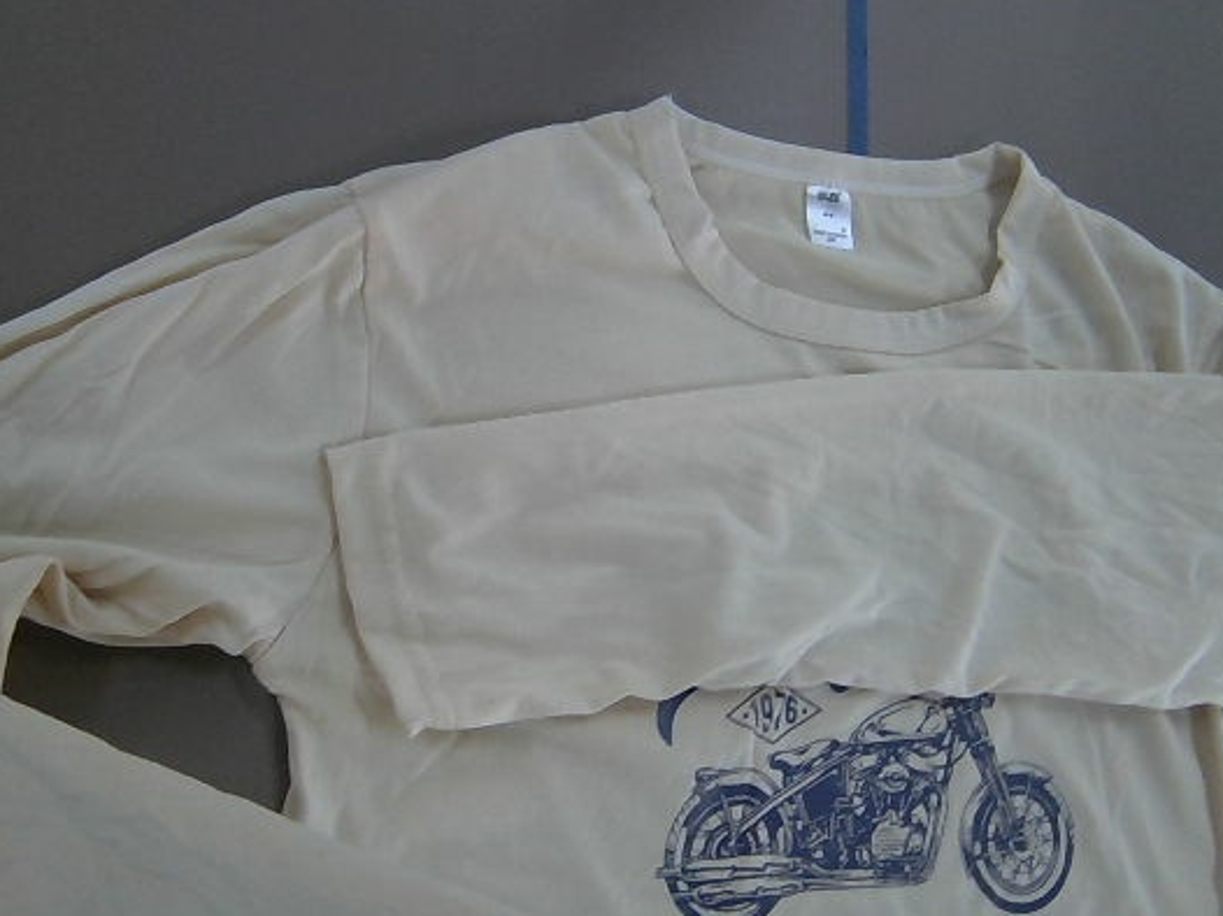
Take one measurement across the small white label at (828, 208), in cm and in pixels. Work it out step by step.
Real size ≈ 2.4 cm
Edges: (828, 187), (828, 245)
Size in the image = 245 − 187 = 58 px
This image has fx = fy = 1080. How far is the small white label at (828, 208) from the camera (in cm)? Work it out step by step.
Depth = focal length × real size ÷ size in the image = 1080 × 2.4 ÷ 58 = 44.7 cm
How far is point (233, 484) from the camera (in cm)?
35.0
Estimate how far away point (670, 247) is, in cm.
40.5
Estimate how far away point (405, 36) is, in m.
0.394
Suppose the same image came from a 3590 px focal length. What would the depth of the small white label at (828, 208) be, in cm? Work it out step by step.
Depth = focal length × real size ÷ size in the image = 3590 × 2.4 ÷ 58 = 148.6 cm
